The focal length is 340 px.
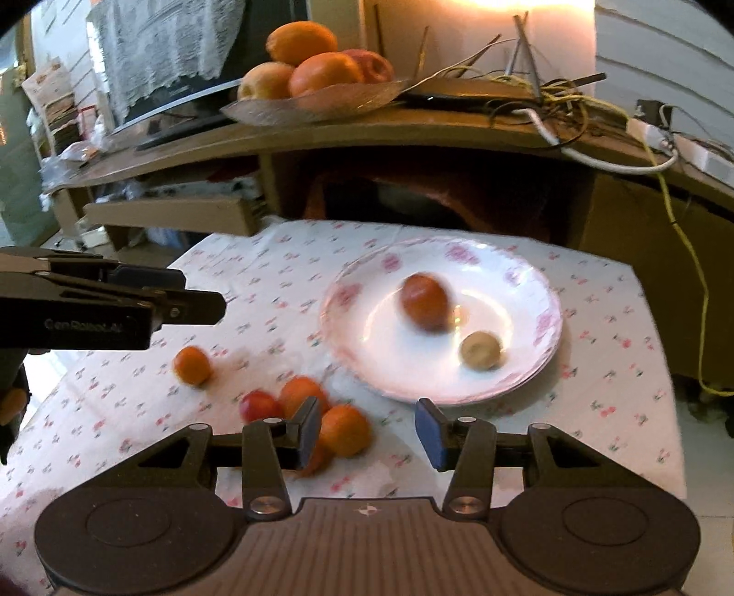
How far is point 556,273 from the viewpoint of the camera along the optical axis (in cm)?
30.4

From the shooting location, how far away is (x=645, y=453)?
160 mm

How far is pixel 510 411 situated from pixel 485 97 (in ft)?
1.251

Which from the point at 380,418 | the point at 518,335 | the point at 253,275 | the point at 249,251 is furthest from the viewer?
the point at 249,251

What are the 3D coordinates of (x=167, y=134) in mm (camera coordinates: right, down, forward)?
(-462, -430, 583)

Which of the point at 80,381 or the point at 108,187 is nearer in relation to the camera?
the point at 80,381

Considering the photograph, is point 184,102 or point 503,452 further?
point 184,102

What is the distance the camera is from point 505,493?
168 mm

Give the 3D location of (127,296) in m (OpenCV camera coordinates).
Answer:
(-0.114, -0.012, 0.129)

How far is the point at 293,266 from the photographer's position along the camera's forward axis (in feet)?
1.211

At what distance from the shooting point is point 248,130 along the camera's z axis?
396mm

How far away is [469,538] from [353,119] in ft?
1.294

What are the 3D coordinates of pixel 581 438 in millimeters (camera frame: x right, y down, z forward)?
(138, 76, 183)

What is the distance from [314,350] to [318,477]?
109mm

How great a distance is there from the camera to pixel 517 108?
1.122 feet

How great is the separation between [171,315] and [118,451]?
15.7 centimetres

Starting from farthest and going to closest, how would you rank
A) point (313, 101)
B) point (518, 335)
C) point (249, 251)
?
1. point (249, 251)
2. point (313, 101)
3. point (518, 335)

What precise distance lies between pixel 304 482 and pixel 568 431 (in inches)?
6.83

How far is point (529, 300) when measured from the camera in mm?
256

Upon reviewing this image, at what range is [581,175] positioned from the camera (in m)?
0.324

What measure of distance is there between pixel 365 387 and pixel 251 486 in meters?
0.181

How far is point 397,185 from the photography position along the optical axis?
16.42 inches
